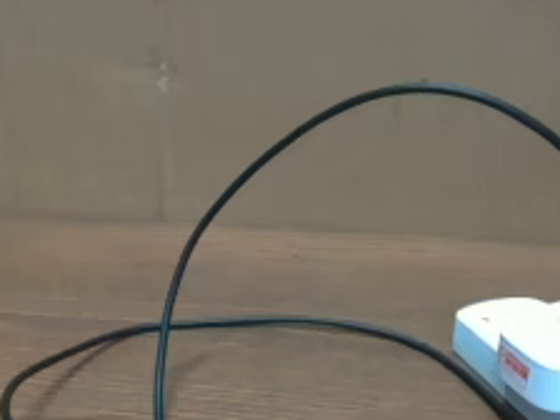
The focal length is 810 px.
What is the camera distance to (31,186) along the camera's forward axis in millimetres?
657

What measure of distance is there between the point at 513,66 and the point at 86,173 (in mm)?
331

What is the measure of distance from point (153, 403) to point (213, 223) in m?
0.24

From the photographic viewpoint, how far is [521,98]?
23.28 inches

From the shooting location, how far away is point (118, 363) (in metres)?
0.46

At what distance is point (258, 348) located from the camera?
1.558 feet

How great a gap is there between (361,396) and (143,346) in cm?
13.3

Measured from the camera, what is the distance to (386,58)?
1.946 feet

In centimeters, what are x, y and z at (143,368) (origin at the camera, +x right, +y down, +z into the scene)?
(-7.9, 9.1, 45.5)

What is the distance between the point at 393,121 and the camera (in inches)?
23.87

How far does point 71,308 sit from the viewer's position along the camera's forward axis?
0.52 metres

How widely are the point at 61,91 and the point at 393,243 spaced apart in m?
0.28

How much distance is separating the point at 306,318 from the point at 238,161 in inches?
6.68

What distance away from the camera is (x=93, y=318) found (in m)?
0.51

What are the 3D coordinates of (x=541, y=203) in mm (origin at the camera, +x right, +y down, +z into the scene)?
(190, -3, 615)

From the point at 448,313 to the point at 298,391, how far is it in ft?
0.42

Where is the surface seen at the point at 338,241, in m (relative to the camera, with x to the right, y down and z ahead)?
(0.043, 0.024, 0.618)

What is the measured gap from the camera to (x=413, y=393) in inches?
17.21
